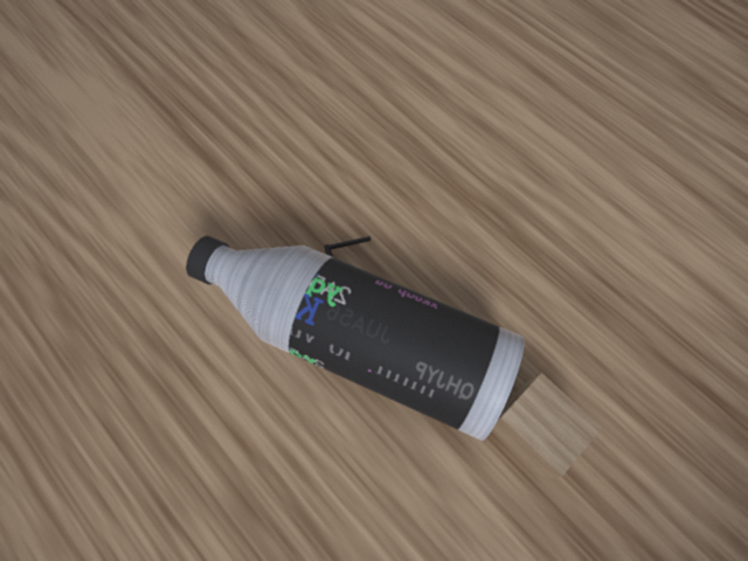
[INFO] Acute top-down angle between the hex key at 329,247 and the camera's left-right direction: 14 degrees
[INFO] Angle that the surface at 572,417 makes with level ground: 0 degrees
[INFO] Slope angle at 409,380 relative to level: 45 degrees
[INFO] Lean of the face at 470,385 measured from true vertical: 66 degrees
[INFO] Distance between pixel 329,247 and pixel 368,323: 0.104 metres
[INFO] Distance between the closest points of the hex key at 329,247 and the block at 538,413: 0.147 metres
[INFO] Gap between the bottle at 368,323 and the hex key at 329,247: 0.019 metres
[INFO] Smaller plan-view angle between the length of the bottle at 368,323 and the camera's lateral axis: 24 degrees
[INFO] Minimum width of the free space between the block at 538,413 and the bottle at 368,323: 0.005 metres
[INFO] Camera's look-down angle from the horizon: 68 degrees
